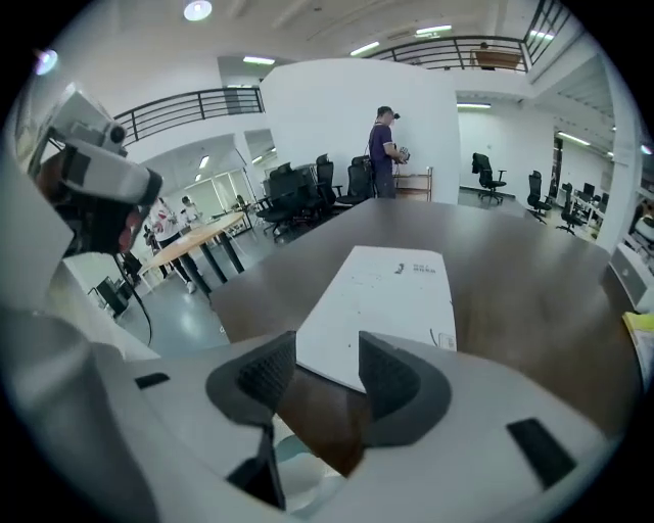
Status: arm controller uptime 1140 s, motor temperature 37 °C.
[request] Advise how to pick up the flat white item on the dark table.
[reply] Grip it by a thin edge, keeping it level.
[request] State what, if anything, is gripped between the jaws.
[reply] The jaws are open and don't appear to be gripping anything.
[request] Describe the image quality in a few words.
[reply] Brightly lit, fisheye distortion, dark corners, slightly soft.
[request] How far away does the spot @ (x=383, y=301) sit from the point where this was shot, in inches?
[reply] In camera coordinates, the spot @ (x=383, y=301) has a depth of 8.4 inches.
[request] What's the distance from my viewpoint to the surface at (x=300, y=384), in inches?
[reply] The range from the camera to the surface at (x=300, y=384) is 5.6 inches.
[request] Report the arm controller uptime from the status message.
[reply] The arm controller uptime is 1140 s.
